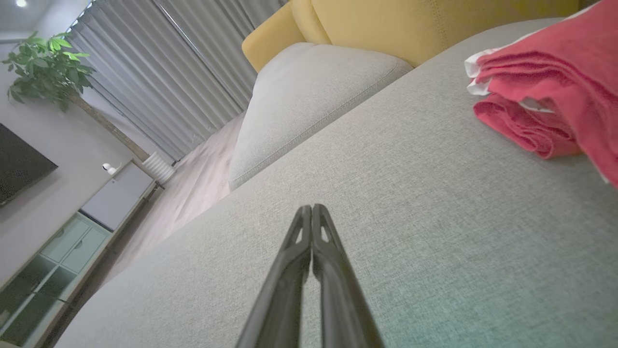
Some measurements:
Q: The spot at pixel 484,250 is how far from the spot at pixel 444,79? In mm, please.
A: about 238mm
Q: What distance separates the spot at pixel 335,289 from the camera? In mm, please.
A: about 63mm
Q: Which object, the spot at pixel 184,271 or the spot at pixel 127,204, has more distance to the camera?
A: the spot at pixel 127,204
